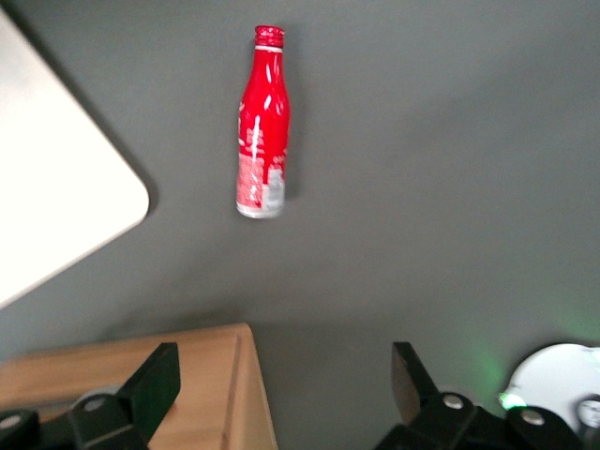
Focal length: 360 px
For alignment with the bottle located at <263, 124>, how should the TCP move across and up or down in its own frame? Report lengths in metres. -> Left: 0.030 m, then up: 0.125 m.
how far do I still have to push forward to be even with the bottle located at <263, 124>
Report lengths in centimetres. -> 21.2 cm.
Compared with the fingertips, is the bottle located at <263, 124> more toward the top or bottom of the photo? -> Top.
